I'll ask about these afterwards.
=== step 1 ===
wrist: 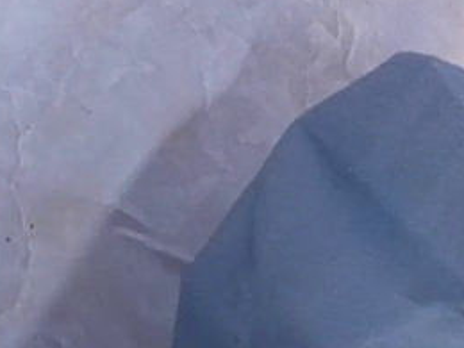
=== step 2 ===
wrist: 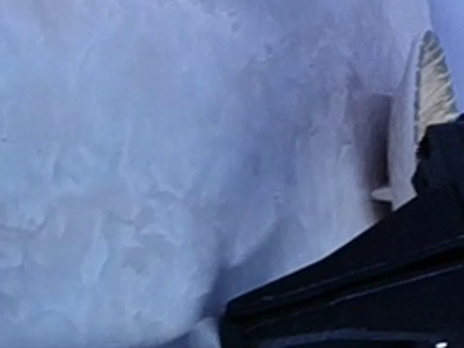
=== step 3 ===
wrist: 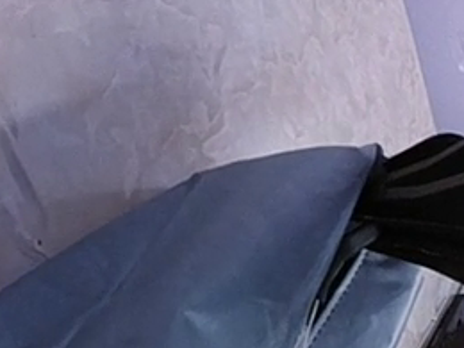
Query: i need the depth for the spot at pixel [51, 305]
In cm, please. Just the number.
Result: 16.0
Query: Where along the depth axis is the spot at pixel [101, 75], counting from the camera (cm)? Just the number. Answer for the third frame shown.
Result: 23.1
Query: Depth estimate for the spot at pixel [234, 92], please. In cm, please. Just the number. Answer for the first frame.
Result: 19.8
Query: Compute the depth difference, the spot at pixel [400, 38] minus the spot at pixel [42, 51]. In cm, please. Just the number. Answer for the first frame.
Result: 6.4
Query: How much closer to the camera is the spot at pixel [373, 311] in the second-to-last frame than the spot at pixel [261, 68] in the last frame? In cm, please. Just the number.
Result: 15.7
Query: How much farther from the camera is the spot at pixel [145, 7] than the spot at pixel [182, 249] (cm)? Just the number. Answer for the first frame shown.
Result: 2.9
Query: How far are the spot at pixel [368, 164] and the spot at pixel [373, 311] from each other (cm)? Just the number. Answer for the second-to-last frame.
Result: 18.8
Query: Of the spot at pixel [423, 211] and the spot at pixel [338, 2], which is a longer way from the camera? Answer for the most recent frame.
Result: spot at pixel [338, 2]
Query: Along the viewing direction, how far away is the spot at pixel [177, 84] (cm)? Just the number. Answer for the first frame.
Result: 19.1
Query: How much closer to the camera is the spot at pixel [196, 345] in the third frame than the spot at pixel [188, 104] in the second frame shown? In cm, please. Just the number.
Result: 8.0
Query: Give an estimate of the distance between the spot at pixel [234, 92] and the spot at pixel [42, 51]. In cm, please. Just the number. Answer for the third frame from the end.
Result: 6.0
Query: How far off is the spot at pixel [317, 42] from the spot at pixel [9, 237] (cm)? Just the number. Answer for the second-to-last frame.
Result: 20.6
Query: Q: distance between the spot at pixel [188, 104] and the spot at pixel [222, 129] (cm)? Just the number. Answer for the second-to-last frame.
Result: 2.0
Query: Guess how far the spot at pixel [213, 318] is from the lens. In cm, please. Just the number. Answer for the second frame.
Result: 19.5
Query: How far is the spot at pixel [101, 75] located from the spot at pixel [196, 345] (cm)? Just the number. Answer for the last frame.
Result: 14.2
